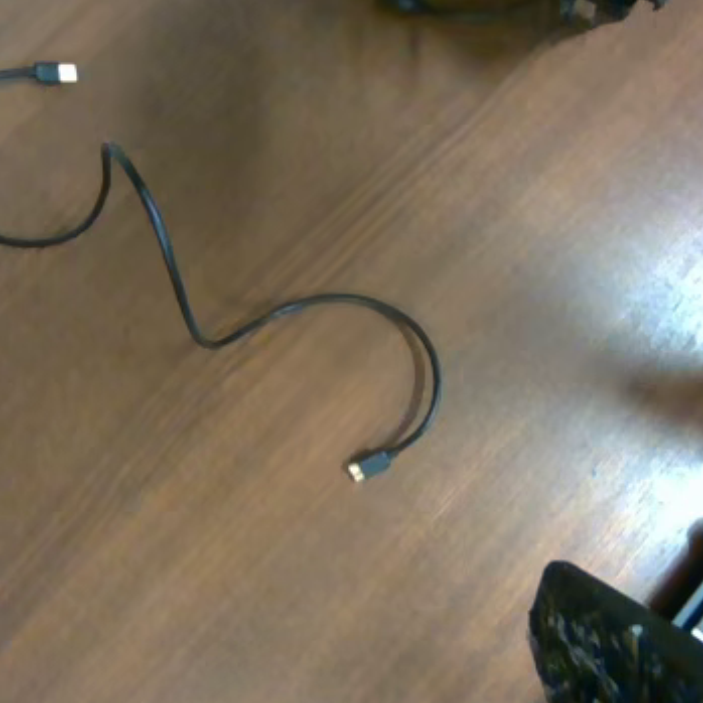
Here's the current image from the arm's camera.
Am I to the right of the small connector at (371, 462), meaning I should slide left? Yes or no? No
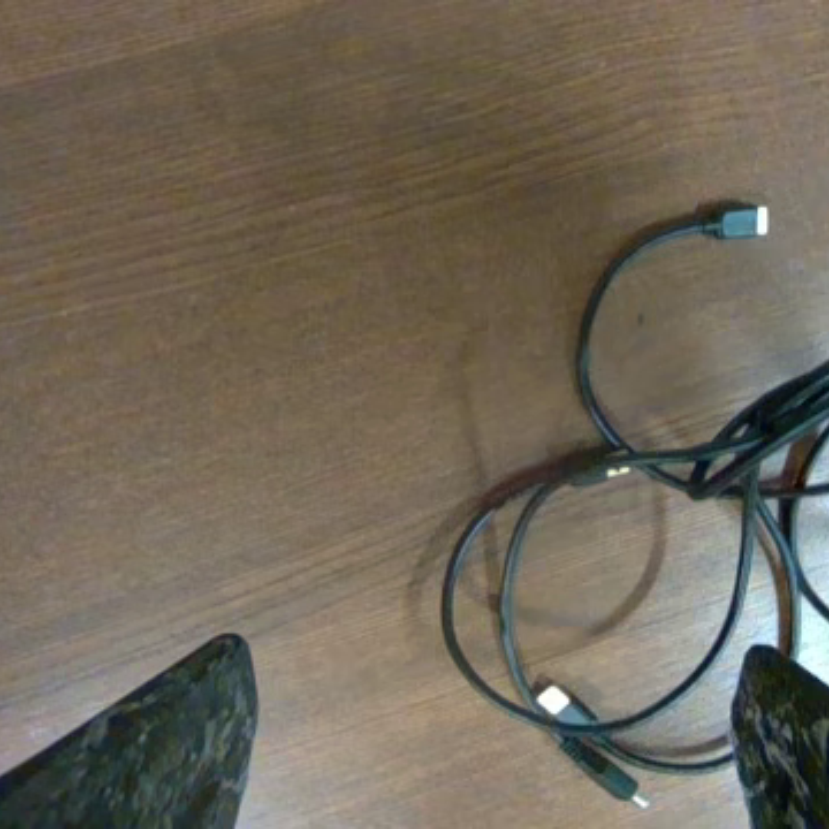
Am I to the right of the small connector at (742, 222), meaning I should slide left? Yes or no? No
